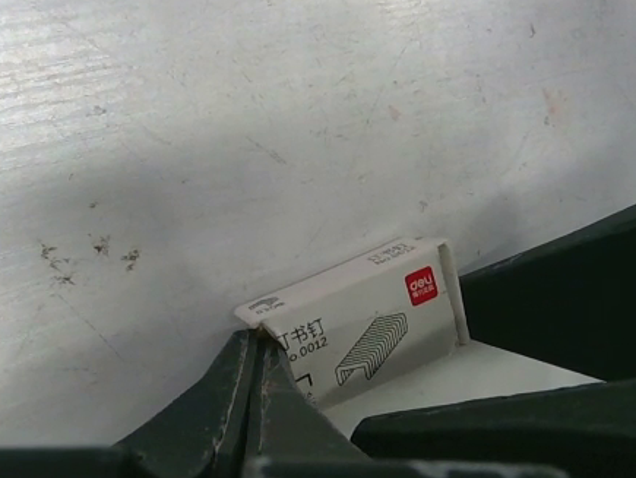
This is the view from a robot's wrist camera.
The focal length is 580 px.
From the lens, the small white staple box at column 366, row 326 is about 5.6 in away.
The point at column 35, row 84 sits 4.8 in from the camera.
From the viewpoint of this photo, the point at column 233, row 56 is 5.5 in away.
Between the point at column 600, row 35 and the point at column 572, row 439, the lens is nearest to the point at column 572, row 439.
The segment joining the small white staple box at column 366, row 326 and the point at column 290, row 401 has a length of 2.0 in.
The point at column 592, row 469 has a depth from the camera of 3.5 in.
